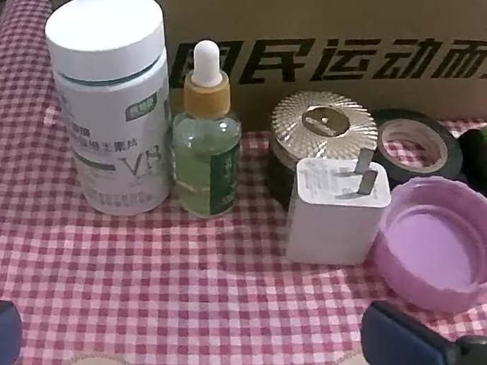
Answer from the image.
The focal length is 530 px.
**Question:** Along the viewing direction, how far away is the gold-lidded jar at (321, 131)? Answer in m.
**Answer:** 0.252 m

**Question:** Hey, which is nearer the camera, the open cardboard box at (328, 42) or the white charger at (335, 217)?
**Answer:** The white charger

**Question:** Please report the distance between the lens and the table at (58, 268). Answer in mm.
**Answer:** 250 mm

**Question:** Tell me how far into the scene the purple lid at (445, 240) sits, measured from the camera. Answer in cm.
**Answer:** 25.3 cm

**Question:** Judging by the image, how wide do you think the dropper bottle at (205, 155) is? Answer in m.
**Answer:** 0.031 m

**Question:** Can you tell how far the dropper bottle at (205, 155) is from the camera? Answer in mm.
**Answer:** 236 mm

